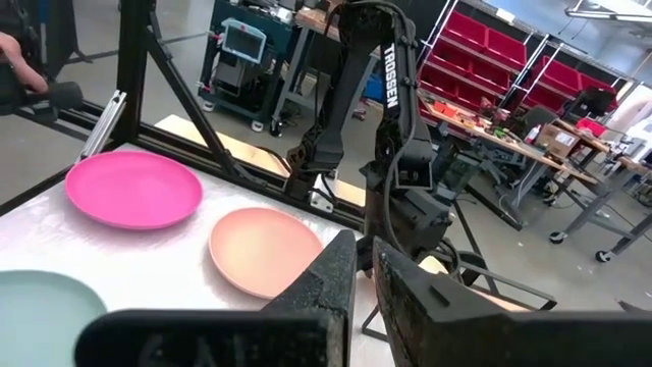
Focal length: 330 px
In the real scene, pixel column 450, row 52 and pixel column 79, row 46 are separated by 3.44 m, point to point.
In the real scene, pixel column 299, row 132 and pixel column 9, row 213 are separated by 2.64 m, point to point.
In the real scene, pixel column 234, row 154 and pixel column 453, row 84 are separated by 3.35 m, point to point.
